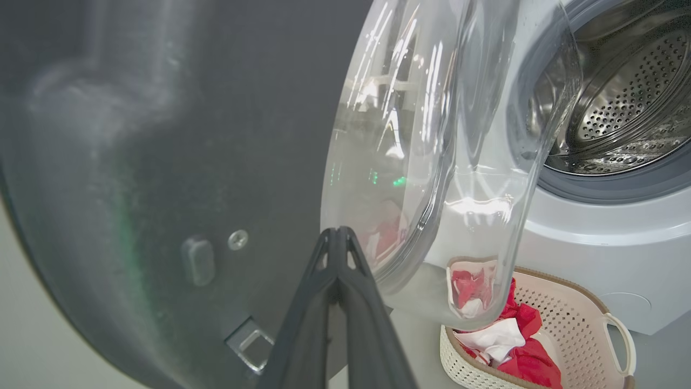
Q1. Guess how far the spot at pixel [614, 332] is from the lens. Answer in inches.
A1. 16.3

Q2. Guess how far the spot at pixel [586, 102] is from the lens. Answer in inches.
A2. 23.0

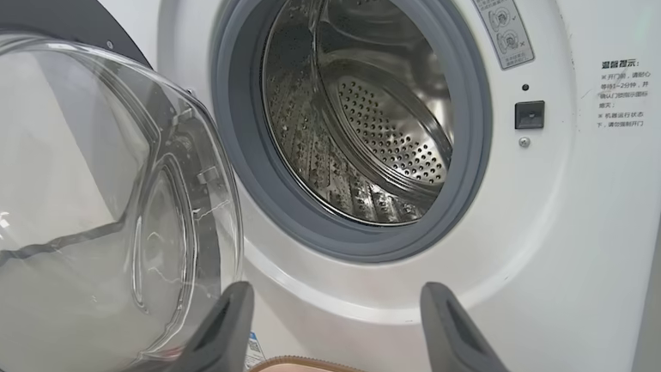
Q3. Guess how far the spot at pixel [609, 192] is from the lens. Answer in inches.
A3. 12.3

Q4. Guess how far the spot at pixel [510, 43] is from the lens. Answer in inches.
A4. 12.9

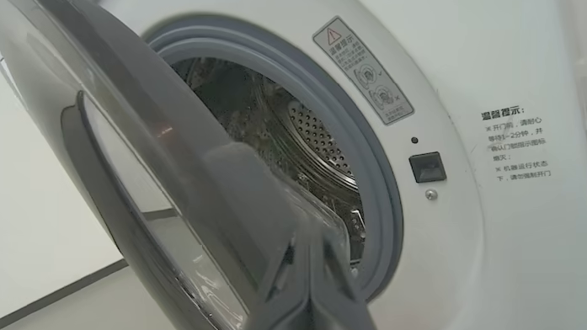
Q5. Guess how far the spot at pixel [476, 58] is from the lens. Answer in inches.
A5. 8.4

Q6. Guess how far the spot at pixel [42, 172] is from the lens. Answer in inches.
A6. 61.3

